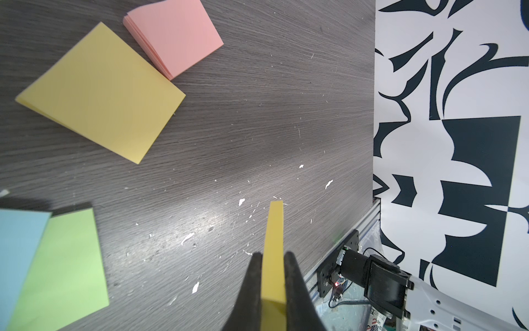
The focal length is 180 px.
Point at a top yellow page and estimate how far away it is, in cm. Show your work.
Pixel: (103, 93)
Opposite edges: (76, 132), (140, 56)
Apparent size = √((140 − 76)² + (132 − 56)²) = 99 px
True size ≈ 7.3 cm
Depth = focal length × true size / apparent size = 180 × 7.3 / 99 = 13.3 cm
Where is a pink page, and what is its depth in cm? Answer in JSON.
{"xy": [175, 26], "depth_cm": 16.9}
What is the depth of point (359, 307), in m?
0.591
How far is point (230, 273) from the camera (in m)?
0.247
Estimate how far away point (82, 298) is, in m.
0.140
